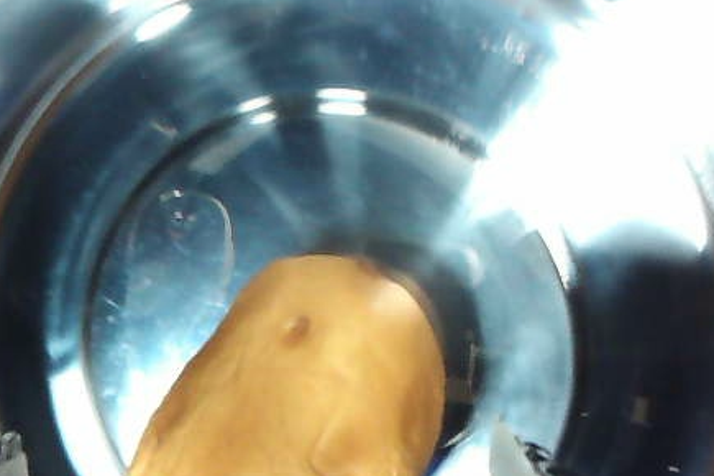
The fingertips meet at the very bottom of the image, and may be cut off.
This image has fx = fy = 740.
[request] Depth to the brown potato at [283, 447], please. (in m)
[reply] about 0.133 metres
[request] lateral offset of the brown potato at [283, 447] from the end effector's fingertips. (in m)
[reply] 0.004 metres to the right
